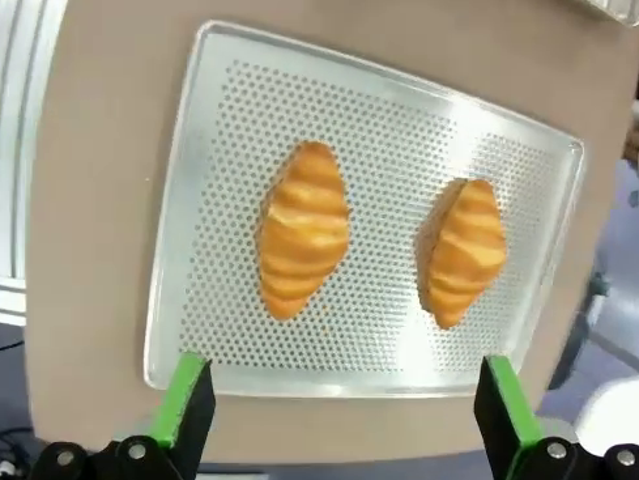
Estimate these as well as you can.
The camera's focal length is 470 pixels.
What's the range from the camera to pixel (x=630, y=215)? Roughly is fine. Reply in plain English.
It's about 176 centimetres away.
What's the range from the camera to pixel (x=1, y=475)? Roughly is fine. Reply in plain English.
It's about 121 centimetres away.
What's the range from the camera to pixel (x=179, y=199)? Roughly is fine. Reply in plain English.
It's about 36 centimetres away.
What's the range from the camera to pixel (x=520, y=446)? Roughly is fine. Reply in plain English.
It's about 9 centimetres away.
